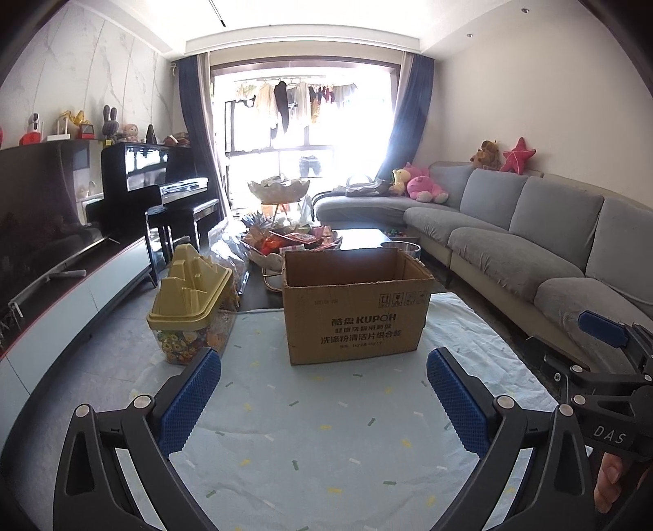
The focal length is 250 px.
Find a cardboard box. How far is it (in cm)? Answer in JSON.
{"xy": [357, 303], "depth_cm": 35.9}
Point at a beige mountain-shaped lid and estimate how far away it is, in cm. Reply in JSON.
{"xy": [196, 286], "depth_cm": 39.2}
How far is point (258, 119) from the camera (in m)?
2.978
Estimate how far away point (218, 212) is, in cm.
248.0
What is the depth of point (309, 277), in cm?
48.8
